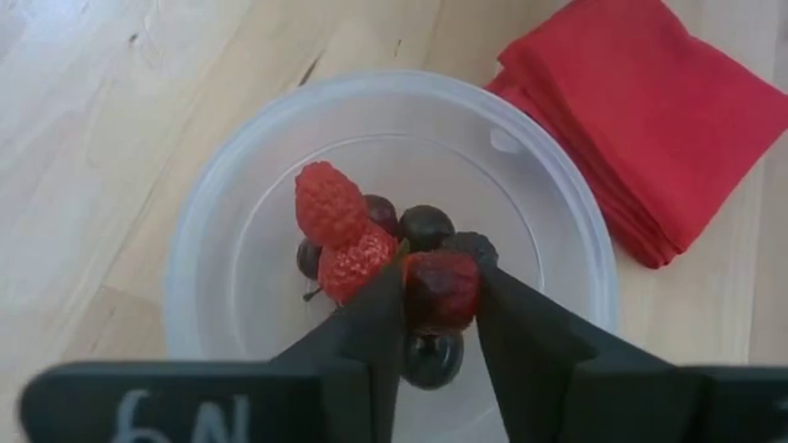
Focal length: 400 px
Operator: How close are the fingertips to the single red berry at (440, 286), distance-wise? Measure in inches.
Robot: 0.6 inches
